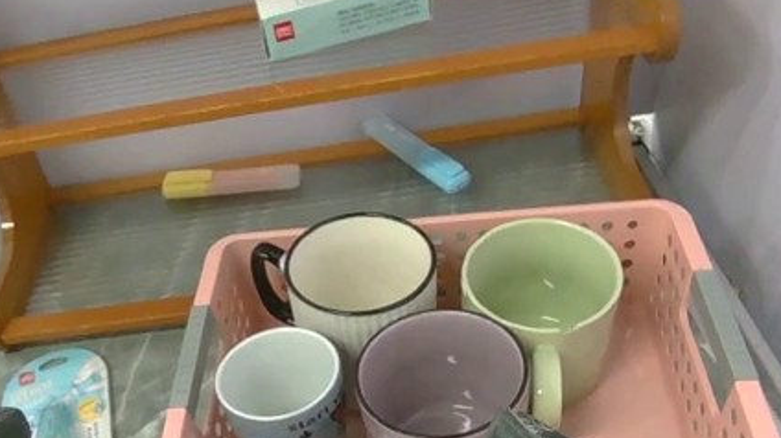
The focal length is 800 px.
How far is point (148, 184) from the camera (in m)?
0.71
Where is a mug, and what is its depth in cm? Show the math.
Pixel: (538, 267)
Edge pixels: (505, 225), (600, 374)
Apparent size = √((600 - 505)² + (374 - 225)²) = 177 px
Physical size ≈ 10.2 cm
Depth = focal length × physical size / apparent size = 800 × 10.2 / 177 = 46.1 cm
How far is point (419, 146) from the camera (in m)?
0.64
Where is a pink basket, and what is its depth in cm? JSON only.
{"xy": [675, 418], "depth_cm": 46.6}
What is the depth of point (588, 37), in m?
0.48
